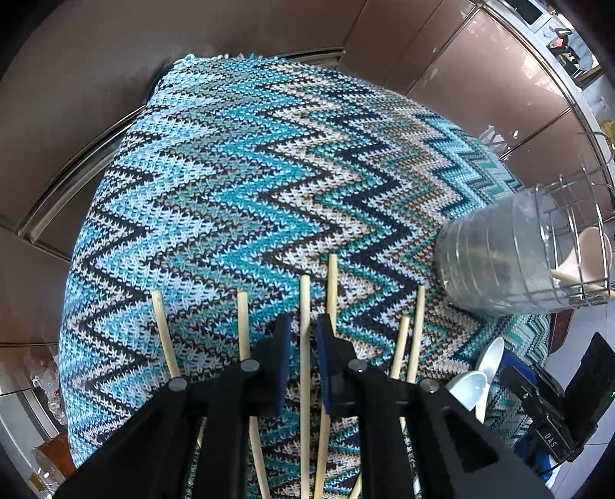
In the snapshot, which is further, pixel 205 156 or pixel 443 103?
pixel 443 103

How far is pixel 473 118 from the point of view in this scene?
605mm

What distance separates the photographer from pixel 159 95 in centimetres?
14.2

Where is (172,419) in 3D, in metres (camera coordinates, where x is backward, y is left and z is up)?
(-0.049, 0.039, -0.047)

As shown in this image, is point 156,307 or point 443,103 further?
point 443,103

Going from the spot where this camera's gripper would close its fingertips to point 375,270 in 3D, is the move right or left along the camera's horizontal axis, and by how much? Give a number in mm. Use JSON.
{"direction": "right", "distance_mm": 47}

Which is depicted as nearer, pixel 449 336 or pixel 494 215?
pixel 494 215

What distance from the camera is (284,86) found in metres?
0.171

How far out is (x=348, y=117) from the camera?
0.177m

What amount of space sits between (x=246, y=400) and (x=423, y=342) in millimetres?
133

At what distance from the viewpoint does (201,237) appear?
0.417 ft

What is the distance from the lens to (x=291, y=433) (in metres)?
0.113

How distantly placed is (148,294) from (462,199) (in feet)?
0.892

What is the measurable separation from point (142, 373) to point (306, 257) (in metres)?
0.122

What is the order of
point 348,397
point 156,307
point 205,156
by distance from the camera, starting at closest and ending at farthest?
point 348,397
point 156,307
point 205,156

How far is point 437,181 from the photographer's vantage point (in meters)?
0.187

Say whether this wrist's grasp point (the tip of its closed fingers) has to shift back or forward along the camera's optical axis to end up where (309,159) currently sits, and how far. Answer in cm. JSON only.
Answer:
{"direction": "forward", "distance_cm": 2.6}

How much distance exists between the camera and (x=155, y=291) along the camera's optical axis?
0.110 meters

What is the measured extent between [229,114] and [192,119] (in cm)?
2.9

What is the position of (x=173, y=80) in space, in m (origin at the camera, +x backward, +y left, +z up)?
(-0.147, 0.122, 0.166)

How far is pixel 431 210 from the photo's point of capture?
17.6 centimetres

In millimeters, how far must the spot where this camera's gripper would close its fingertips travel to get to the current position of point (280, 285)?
24

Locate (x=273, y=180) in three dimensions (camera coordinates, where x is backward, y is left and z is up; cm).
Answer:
(-14.6, 2.0, 5.0)

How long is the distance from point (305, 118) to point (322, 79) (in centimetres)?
6.9

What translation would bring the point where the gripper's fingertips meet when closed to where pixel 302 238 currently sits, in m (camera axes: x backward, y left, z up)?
(-0.011, 0.001, 0.046)

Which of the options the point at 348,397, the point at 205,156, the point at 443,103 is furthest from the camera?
the point at 443,103

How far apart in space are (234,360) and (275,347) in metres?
0.040
